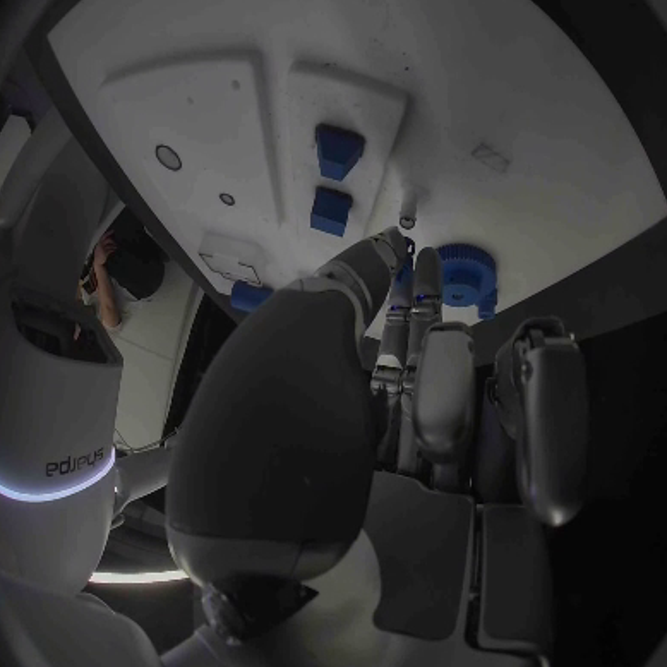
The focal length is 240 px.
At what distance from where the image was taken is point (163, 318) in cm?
155.5

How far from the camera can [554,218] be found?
9.5 centimetres

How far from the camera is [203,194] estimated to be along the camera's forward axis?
0.160 meters

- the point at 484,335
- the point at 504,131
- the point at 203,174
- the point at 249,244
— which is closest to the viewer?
the point at 504,131

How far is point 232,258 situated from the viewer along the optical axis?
225mm

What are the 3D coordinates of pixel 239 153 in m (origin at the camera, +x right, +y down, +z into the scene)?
(-0.058, -0.086, 0.120)

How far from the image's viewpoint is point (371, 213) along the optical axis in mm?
143

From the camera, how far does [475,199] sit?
0.113 metres

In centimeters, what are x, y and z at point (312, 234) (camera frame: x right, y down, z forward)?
(-1.7, -6.3, 18.0)

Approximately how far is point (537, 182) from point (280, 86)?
136 millimetres

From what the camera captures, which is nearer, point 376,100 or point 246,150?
point 376,100

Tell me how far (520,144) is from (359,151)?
0.078 m

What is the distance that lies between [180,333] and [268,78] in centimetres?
191.0

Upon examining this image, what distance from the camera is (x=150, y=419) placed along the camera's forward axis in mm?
1477

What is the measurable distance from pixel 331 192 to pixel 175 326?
1.894 meters

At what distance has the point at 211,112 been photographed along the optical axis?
0.095m

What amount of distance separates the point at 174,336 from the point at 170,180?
1.808 meters

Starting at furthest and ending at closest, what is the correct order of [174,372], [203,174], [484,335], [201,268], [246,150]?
1. [174,372]
2. [201,268]
3. [484,335]
4. [203,174]
5. [246,150]

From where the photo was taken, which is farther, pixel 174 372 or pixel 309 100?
pixel 174 372

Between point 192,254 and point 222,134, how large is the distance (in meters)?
0.219

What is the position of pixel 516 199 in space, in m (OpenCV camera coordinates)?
(0.102, -0.061, 0.099)

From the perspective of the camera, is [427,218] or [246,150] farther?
[427,218]

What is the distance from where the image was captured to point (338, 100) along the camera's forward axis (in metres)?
0.082
